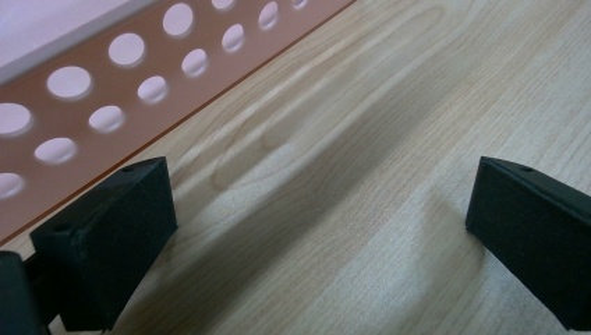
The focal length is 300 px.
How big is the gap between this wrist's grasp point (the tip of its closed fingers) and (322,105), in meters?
0.030

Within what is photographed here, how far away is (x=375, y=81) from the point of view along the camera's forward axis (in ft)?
0.387

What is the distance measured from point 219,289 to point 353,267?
0.130ft

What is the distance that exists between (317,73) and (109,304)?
0.325 ft

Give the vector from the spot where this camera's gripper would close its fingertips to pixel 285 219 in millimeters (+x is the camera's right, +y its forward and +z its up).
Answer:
(-14, -17, -10)

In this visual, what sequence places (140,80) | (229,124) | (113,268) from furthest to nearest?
(229,124), (140,80), (113,268)

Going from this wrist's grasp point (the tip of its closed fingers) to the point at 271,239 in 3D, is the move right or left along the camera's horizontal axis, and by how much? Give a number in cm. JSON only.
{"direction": "left", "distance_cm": 1.8}

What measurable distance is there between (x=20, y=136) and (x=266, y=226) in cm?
6.6

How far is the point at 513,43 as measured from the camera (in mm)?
126

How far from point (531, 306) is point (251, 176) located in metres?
0.091

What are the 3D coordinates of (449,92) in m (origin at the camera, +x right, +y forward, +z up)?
(0.060, 0.116, 0.029)

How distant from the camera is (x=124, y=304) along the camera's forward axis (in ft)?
0.211

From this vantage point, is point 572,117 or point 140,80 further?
point 572,117

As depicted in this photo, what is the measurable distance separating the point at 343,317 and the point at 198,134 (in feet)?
0.249

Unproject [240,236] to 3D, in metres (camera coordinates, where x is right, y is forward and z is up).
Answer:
(-0.017, 0.093, -0.021)

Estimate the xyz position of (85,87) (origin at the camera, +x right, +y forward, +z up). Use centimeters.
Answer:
(-5.0, 7.2, 1.9)

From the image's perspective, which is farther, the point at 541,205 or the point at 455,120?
the point at 455,120

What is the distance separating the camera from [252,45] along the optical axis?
0.105 meters

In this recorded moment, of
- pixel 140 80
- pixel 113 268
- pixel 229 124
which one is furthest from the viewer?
pixel 229 124

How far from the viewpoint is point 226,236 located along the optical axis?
0.093m

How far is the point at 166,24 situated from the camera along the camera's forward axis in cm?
7.6

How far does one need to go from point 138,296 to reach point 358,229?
0.068 metres

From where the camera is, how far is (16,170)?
7.5 centimetres

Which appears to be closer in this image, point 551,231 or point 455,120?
point 551,231

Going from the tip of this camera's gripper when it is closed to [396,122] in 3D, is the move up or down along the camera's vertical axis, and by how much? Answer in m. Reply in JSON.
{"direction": "up", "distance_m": 0.023}

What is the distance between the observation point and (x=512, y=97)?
0.115 meters

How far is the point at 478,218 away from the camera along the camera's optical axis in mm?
83
